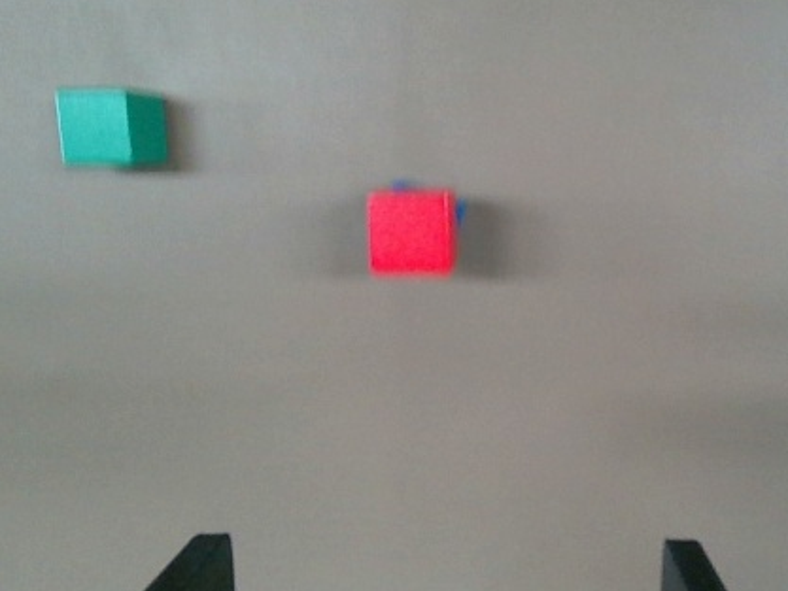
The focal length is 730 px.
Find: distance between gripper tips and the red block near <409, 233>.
about 12.4in

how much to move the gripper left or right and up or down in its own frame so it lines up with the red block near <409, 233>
left by 1.8in; up by 2.4in

